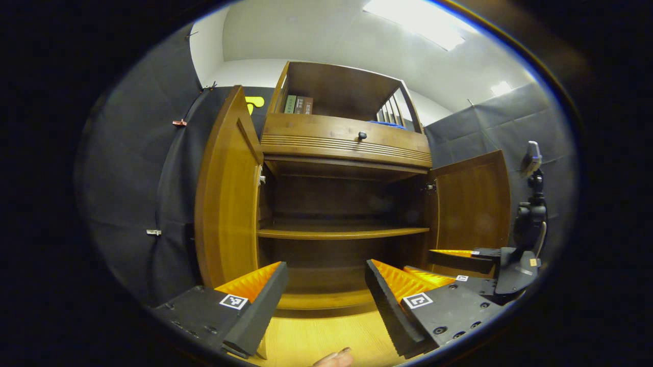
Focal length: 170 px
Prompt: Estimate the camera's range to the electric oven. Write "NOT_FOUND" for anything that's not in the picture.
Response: NOT_FOUND

